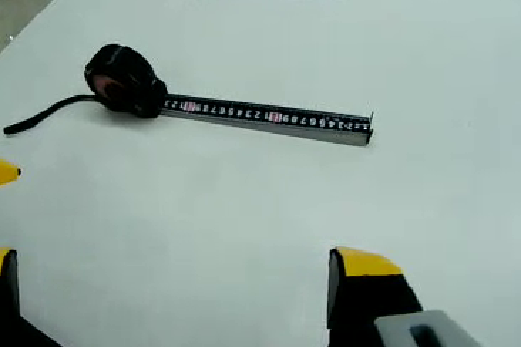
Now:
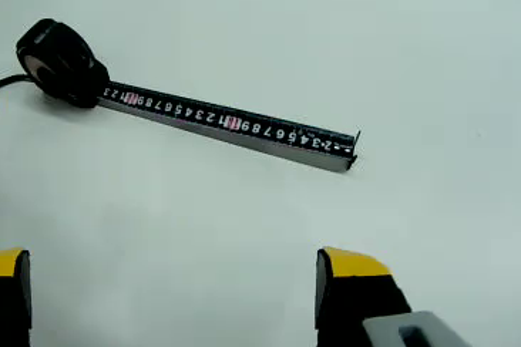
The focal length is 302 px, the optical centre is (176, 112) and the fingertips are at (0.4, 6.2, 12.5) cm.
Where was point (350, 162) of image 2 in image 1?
[368, 137]
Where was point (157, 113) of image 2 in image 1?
[213, 115]
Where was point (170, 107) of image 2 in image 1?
[223, 110]
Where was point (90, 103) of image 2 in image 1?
[153, 113]
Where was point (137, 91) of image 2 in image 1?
[194, 100]
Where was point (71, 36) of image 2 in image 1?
[137, 57]
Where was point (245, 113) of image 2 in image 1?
[284, 108]
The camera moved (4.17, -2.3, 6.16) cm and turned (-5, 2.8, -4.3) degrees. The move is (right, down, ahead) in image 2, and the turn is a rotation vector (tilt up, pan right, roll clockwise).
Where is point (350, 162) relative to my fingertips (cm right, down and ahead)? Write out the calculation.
Same point in image 1: (368, 137)
Lens distortion: noticeable, but triangulation still works here
With the camera's turn undone = (368, 137) rotated by (5, -2.8, 4.3) degrees = (346, 124)
Parallax in y = 124 - 162 = -38 px
Pixels from centre = 124 - 112 = 12 px
Depth = (focal length * move down - pixels from centre * move ahead) / parallax = (302 * (-2.3) - 12 * 6.16) / (-38) = (-694.6 - 73.92) / (-38) = -768.52 / (-38) = 20.2 cm
Right of the camera: about 13.4 cm
Down from the camera: about 3.9 cm
Offset = (right, down, depth) - fingertips = (13.4, 3.9, 20.2) - (0.4, 6.2, 12.5) = (13.0, -2.3, 7.7) cm
Between the fingers? no
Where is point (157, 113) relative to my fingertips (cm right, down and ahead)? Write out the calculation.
Same point in image 1: (213, 115)
Lens distortion: small
With the camera's turn undone = (213, 115) rotated by (5, -2.8, 4.3) degrees = (199, 91)
Parallax in x = 199 - 157 = 42 px
Pixels from centre = 199 - 176 = 23 px
Depth = (focal length * move right - pixels from centre * move ahead) / parallax = (302 * 4.17 - 23 * 6.16) / 42 = (1259.34 - 141.68) / 42 = 1117.66 / 42 = 26.6 cm
Right of the camera = (x - centre x) * depth / focal length = (157 - 176) * 26.6 / 302 = -1.7 cm
Down from the camera = (y - centre y) * depth / focal length = (113 - 112) * 26.6 / 302 = 0.1 cm
Offset = (right, down, depth) - fingertips = (-1.7, 0.1, 26.6) - (0.4, 6.2, 12.5) = (-2.1, -6.1, 14.1) cm
Between the fingers? no
